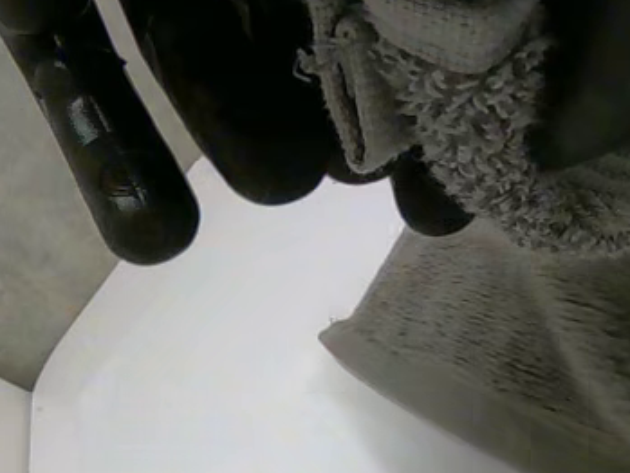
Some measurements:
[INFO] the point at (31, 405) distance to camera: 63.3 cm
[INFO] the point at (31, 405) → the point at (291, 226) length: 34.5 cm
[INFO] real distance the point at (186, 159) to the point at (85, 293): 15.8 cm
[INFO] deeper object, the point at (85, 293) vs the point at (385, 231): The point at (85, 293)
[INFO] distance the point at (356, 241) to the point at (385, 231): 2.1 cm
